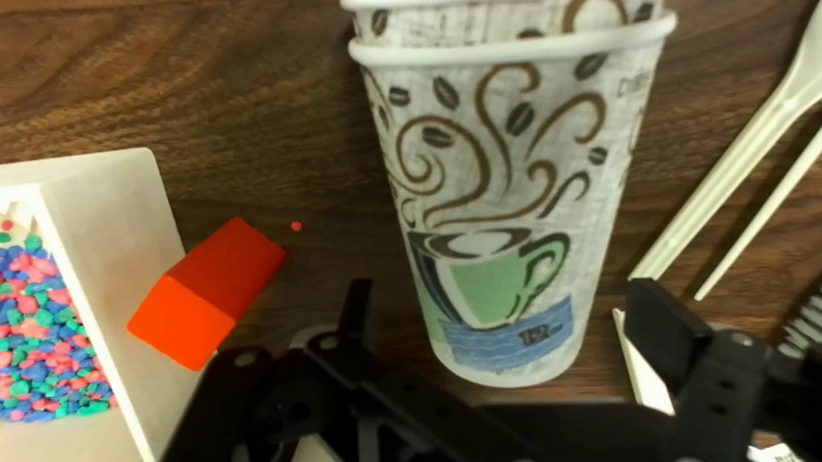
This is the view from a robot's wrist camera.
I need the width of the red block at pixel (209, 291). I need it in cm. 3 cm.
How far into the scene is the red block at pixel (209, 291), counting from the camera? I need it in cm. 16 cm.
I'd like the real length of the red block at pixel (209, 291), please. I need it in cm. 6 cm.
